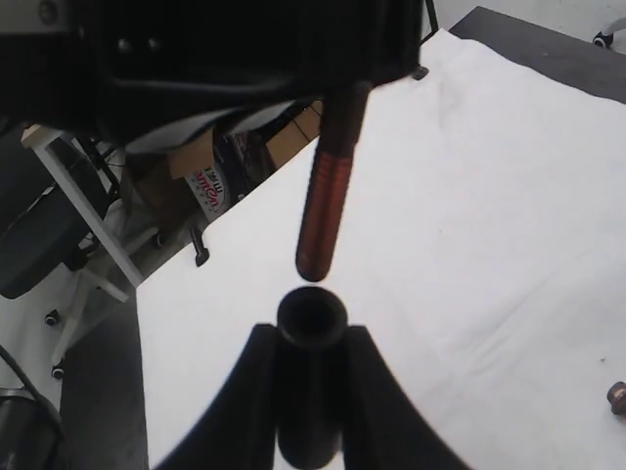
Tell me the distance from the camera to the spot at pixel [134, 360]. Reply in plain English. In camera coordinates, the spot at pixel [134, 360] has a depth of 504mm.
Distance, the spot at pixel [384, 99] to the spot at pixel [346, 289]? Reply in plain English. The distance from the spot at pixel [384, 99] to the spot at pixel [346, 289] is 251mm.
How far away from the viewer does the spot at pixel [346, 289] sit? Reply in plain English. The range from the camera to the spot at pixel [346, 289] is 422mm.
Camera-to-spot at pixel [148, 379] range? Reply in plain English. The depth at the spot at pixel [148, 379] is 477mm.
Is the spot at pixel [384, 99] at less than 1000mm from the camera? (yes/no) yes
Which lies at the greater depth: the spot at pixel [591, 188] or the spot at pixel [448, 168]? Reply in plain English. In terms of distance to the camera, between the spot at pixel [591, 188] and the spot at pixel [448, 168] the larger belongs to the spot at pixel [448, 168].
